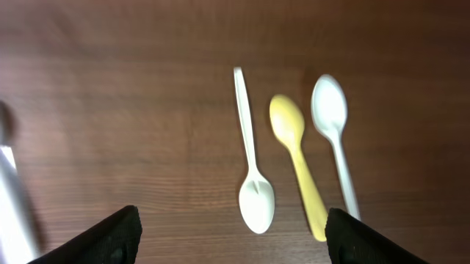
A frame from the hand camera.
How far must the jaws travel forward to reach the level of the yellow spoon?
A. 43.9 centimeters B. 14.9 centimeters C. 25.6 centimeters
B

Which way is the yellow spoon from the gripper, left or right?
A. right B. left
A

